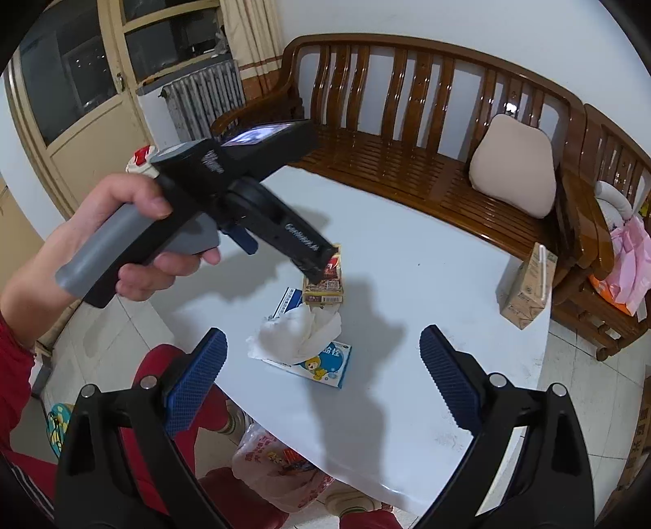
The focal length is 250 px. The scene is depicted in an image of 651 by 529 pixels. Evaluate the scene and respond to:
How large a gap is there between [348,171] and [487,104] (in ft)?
2.517

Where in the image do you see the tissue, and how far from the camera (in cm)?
[301,329], 30.0 cm

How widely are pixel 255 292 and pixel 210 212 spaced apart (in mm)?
280

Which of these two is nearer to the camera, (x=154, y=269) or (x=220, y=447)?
(x=154, y=269)

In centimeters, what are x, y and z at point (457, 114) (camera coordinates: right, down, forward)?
(65.9, -73.5, 96.6)

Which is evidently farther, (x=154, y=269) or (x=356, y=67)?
(x=356, y=67)

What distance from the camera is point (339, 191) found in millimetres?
561

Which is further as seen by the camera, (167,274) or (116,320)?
(116,320)

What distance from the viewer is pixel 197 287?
16.70 inches

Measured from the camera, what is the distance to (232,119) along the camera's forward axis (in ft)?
3.438

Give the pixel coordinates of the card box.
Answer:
(325, 284)

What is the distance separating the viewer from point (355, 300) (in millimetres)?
387

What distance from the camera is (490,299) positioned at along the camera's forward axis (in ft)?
1.187

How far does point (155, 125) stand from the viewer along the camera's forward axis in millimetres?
1010

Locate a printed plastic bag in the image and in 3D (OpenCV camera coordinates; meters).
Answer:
(276, 468), at (-0.148, 0.620, 0.547)

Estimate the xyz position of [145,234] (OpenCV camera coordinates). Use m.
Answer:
(-0.111, -0.017, 0.125)

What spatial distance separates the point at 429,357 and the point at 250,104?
1427 millimetres

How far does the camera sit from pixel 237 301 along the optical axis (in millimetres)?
401

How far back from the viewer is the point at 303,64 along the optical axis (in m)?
1.214

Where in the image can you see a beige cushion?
(514, 162)

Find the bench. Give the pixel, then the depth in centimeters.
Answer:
(407, 161), 104.3 centimeters

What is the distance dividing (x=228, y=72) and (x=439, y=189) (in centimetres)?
126.4
